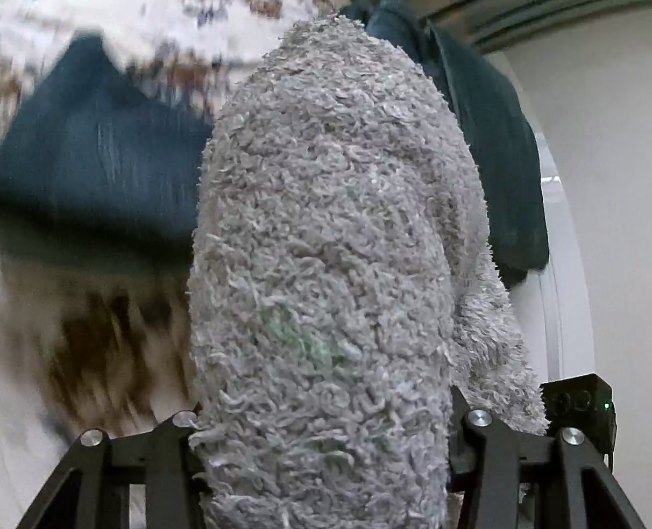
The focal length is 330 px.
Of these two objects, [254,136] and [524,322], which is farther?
[524,322]

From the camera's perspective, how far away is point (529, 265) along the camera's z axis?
0.84 meters

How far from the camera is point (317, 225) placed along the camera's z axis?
3.01 inches

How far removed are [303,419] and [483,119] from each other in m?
0.97

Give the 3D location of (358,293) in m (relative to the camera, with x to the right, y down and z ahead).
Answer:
(0.007, 0.007, 0.073)

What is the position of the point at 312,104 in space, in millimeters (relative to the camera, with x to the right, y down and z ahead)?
(-4, -45, 85)

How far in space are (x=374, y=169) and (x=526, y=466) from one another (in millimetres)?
91

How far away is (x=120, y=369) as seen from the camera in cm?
34.7

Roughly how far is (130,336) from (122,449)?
1.201 ft

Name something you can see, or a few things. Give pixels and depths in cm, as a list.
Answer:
- pants [327, 226]: 7.6 cm
- dark teal garment [101, 161]: 24.6 cm

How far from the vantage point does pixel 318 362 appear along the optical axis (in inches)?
2.67

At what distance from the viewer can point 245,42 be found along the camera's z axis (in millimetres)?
643

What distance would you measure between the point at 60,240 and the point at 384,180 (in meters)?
0.31

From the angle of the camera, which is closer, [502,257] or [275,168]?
[275,168]

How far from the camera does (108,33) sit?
386mm

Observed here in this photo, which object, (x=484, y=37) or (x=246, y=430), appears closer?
(x=246, y=430)

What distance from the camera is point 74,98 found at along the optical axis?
233mm

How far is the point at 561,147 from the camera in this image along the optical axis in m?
1.00
